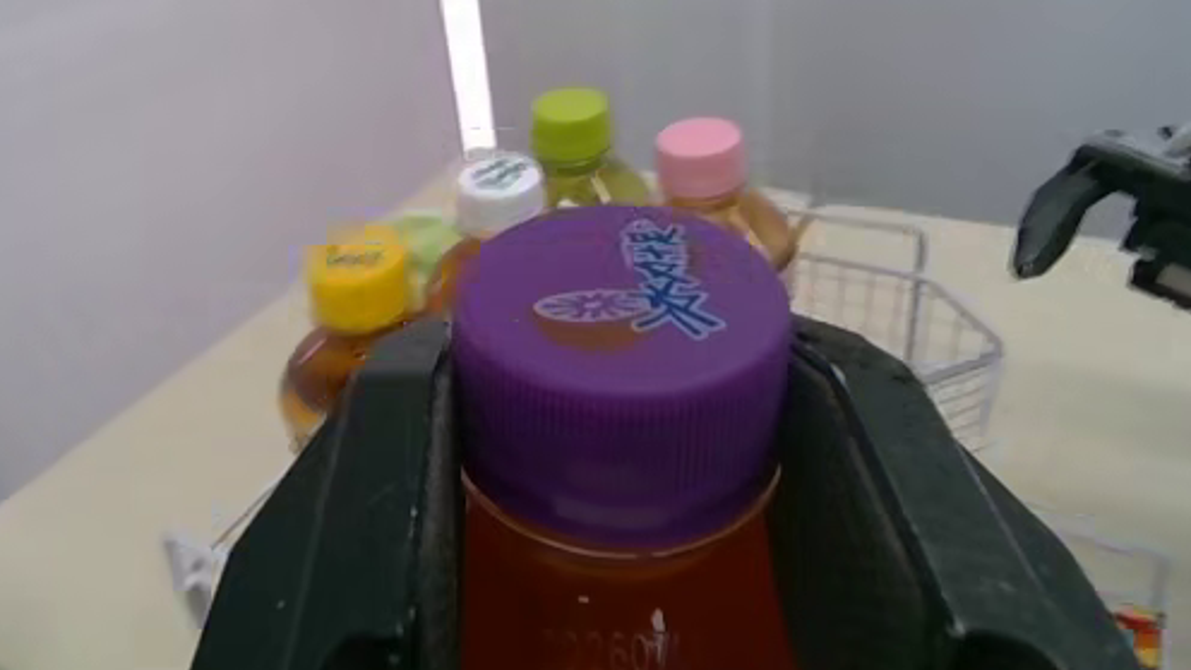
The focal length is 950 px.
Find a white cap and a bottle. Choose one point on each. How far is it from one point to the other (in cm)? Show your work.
White cap: pixel (500, 190), depth ≈ 31.4 cm
Bottle: pixel (623, 335), depth ≈ 7.9 cm
Offset in the image plane ≈ 3.0 cm
Depth offset = 31.4 - 7.9 = 23.5 cm
Straight-line distance = √(offset in the image plane² + depth offset²) = √(3.0² + 23.5²) = 23.7 cm
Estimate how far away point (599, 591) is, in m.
0.083
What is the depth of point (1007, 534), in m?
0.063
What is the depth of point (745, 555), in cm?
8.6
